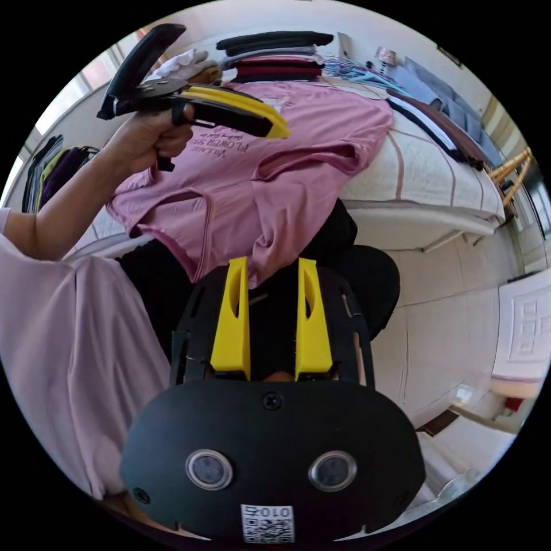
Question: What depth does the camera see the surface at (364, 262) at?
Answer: 6.4 inches.

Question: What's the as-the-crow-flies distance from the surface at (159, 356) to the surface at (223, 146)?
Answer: 11.4 inches.

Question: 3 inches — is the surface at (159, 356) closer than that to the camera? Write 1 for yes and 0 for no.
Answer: 0

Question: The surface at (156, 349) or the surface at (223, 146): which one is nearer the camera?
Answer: The surface at (156, 349).

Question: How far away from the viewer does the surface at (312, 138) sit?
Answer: 6.7 inches.

